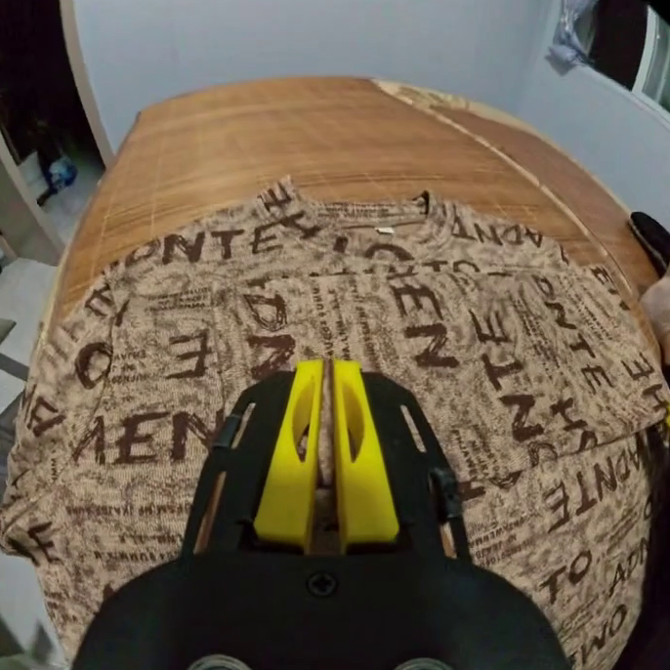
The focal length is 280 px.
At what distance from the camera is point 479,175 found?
0.430m

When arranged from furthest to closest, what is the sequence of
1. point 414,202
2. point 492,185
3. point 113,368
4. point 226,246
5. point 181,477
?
point 492,185 → point 414,202 → point 226,246 → point 113,368 → point 181,477

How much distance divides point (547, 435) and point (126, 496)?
1.027 feet

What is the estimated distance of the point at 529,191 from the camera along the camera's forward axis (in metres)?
0.440

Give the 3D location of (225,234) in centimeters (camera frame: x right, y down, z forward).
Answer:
(-10.9, -10.3, 25.7)

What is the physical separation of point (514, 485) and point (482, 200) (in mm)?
396

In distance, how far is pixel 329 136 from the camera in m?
0.457

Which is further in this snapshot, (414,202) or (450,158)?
(450,158)

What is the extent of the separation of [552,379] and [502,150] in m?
0.702

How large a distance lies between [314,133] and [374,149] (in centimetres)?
13.1

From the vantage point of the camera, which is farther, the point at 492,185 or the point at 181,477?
the point at 492,185

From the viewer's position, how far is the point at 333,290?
22.1 cm

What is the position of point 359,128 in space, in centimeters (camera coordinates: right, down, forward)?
(5.8, -44.3, 50.3)

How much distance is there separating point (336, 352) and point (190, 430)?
0.110m

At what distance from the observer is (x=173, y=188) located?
0.325 metres

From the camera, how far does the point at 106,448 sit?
0.440 ft

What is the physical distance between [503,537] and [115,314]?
35.4 cm

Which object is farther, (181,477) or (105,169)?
(105,169)

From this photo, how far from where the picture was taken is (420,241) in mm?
284

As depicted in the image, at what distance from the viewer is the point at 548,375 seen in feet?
0.667

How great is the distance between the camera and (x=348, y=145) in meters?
0.435

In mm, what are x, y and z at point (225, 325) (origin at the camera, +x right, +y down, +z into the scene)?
(-84, -9, 201)

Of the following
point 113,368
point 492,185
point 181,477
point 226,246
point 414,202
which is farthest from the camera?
point 492,185
